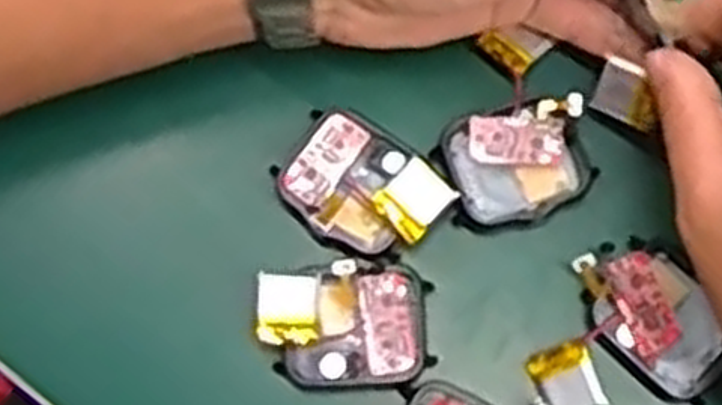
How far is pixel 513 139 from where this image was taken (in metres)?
0.376

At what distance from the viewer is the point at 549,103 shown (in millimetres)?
376

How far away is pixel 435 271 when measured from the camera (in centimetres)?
37.8

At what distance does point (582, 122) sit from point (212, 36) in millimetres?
121

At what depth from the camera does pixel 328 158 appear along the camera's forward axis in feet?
1.243

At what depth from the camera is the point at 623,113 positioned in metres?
0.370

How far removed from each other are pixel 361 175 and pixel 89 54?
0.091 meters

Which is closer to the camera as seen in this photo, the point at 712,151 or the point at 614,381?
the point at 712,151

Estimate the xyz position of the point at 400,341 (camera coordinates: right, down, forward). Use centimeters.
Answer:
(1.2, 4.2, 36.5)

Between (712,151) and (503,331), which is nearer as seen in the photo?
(712,151)

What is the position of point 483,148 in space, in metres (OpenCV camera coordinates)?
(0.039, -0.017, 0.377)

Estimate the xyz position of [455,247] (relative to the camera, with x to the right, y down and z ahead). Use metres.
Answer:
(0.030, 0.014, 0.380)

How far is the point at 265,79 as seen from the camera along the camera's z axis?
15.14 inches

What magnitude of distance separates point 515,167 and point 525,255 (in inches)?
1.11

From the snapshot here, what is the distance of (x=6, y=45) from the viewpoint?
1.119 feet

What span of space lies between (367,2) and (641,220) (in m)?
0.114

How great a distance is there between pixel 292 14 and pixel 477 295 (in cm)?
10.6

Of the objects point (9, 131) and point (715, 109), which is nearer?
point (715, 109)

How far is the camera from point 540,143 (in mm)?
376

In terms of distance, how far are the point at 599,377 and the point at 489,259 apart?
5.0 cm

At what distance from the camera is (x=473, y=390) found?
1.205 ft
